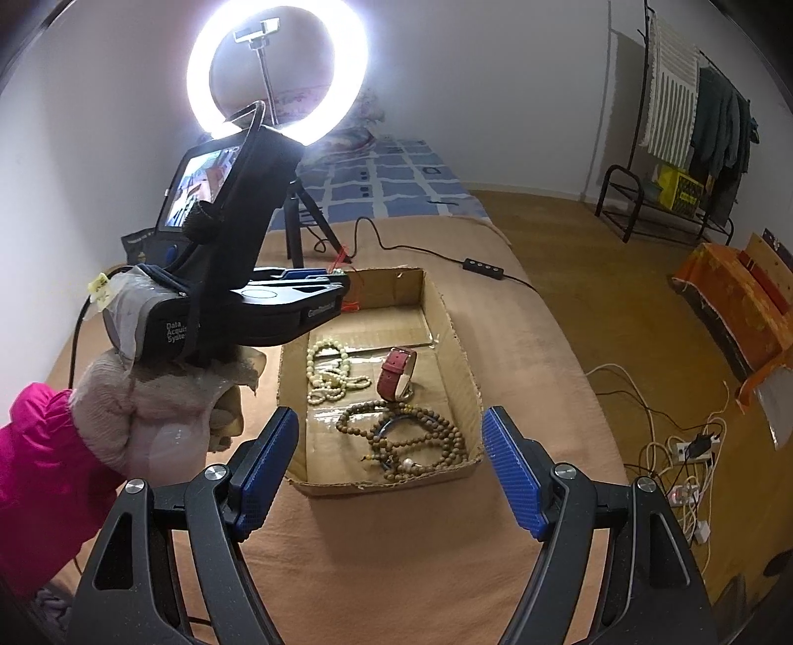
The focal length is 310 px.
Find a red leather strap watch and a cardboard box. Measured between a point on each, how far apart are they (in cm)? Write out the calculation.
Red leather strap watch: pixel (400, 361), depth ≈ 28.8 cm
Cardboard box: pixel (403, 310), depth ≈ 41.7 cm
Gap across the image ≈ 5.7 cm
Depth gap = 41.7 − 28.8 = 12.9 cm
Straight-line distance = √(gap across the image² + depth gap²) = √(5.7² + 12.9²) = 14.1 cm
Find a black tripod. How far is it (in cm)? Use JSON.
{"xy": [296, 193], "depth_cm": 40.3}
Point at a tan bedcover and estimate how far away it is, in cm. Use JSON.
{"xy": [430, 565], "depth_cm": 20.5}
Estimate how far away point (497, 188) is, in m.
1.631
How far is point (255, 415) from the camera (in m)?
0.312
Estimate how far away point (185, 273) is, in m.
0.105
